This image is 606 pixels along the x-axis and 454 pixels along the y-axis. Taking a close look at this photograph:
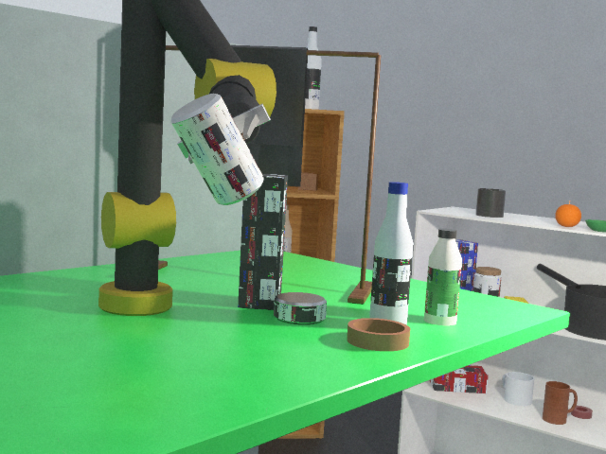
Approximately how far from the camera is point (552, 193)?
4.519 metres

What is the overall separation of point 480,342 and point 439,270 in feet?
0.459

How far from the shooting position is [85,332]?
103.3cm

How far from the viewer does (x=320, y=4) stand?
5.432 meters

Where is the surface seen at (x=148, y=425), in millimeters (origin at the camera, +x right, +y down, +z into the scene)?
(-156, 199, 729)

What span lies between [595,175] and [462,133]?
897 mm

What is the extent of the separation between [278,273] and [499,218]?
1153 mm

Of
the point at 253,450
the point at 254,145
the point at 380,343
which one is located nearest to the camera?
the point at 380,343

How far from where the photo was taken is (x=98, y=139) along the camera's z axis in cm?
147.9

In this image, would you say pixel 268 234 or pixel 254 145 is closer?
pixel 268 234

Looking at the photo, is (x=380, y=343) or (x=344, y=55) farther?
(x=344, y=55)

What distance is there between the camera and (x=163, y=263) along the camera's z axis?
5.005 ft

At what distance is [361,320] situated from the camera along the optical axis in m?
1.097

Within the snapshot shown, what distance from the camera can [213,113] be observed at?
0.830 meters

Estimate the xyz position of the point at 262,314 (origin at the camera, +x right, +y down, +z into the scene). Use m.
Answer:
(-0.066, 0.144, 1.192)

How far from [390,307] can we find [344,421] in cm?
178.1

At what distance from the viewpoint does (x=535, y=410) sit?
7.239 feet

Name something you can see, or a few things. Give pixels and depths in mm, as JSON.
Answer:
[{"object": "box", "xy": [262, 244], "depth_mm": 1209}]
